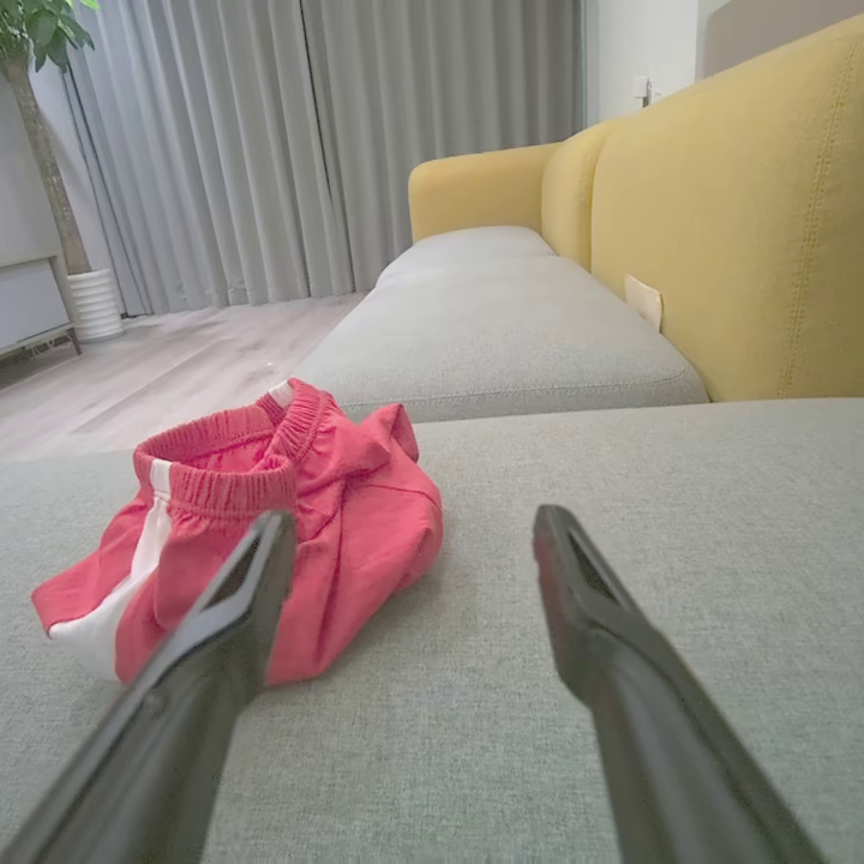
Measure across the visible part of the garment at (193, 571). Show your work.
Physical size ≈ 18.0 cm
Opposite edges: (47, 632), (426, 476)
Size in pixels = √((426 - 47)² + (632 - 476)²) = 410 px
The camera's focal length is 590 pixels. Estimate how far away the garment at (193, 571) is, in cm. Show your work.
Distance = focal length · physical size / size in pixels = 590 · 18.0 / 410 = 25.9 cm
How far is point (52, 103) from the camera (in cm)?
344.7
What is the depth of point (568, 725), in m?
0.22
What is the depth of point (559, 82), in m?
3.33
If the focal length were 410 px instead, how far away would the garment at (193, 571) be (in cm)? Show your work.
Distance = focal length · physical size / size in pixels = 410 · 18.0 / 410 = 18.0 cm
